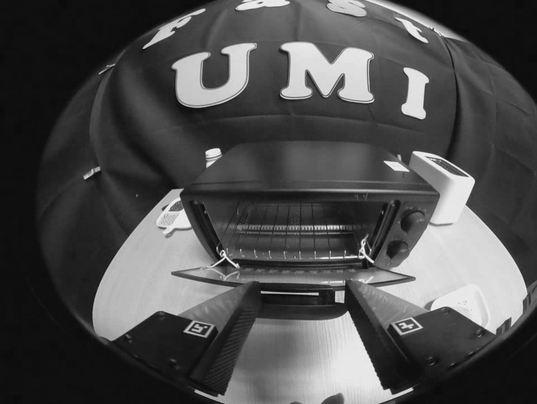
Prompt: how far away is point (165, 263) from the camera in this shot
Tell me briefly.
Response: About 36.2 cm.

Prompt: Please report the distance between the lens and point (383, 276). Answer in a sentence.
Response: The camera is 25.0 cm from point (383, 276).

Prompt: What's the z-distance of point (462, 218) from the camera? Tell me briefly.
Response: Around 30.3 cm.

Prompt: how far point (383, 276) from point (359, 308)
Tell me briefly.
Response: About 22.6 cm.

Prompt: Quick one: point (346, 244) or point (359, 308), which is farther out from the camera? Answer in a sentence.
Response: Point (346, 244) is further away.

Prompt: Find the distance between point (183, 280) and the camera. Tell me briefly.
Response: 31.6 cm from the camera.

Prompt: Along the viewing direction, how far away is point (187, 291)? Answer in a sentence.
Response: I'd estimate 29.2 cm.

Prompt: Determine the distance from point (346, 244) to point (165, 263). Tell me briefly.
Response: Somewhere around 39.8 cm.

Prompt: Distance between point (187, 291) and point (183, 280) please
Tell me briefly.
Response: roughly 3.3 cm

